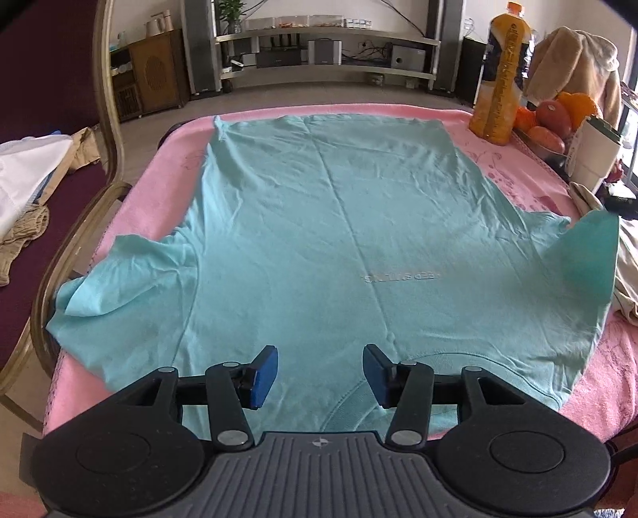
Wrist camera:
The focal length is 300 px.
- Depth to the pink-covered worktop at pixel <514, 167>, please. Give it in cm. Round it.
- The depth is 39 centimeters.
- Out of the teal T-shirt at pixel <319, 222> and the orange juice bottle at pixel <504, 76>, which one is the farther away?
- The orange juice bottle, it's more distant.
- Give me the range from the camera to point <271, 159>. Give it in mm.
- Approximately 356 millimeters.
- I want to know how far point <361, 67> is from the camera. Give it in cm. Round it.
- Estimated at 178 centimeters.
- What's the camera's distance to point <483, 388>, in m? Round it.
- Close to 0.08 meters.
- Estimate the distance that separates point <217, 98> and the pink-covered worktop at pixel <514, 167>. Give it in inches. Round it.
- 85 inches or so.
